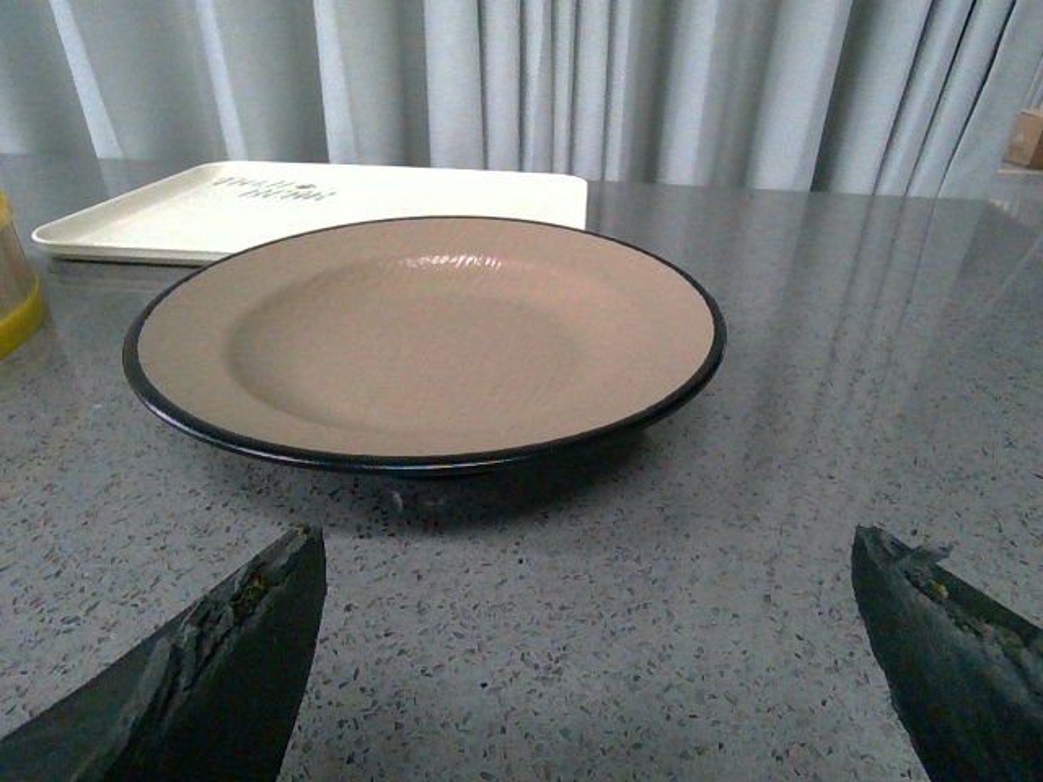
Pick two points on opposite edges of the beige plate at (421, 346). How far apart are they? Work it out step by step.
Real size ≈ 20.5 cm
Edges: (126, 345), (722, 345)
Apparent size = 722 − 126 = 596 px
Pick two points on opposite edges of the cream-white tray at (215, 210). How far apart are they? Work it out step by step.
Real size ≈ 44.0 cm
Edges: (35, 230), (575, 177)
Apparent size = √((575 − 35)² + (230 − 177)²) = 543 px
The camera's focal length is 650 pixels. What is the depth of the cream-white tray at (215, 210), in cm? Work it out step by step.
Depth = focal length × real size / apparent size = 650 × 44.0 / 543 = 52.7 cm
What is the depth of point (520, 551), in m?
0.205
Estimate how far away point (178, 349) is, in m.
0.228
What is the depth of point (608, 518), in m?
0.220
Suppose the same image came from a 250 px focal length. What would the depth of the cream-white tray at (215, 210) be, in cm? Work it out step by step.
Depth = focal length × real size / apparent size = 250 × 44.0 / 543 = 20.3 cm
